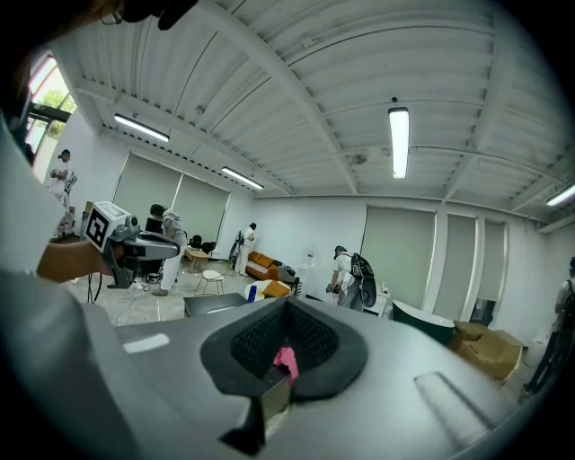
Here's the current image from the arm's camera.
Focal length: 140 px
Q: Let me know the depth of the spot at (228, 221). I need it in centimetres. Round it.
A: 490
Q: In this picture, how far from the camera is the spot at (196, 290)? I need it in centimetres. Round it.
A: 226
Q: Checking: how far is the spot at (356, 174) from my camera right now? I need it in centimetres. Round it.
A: 257
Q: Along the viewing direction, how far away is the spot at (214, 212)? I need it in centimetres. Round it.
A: 456
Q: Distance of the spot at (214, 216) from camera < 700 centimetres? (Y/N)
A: Y
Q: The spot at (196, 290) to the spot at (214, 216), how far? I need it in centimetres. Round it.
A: 297
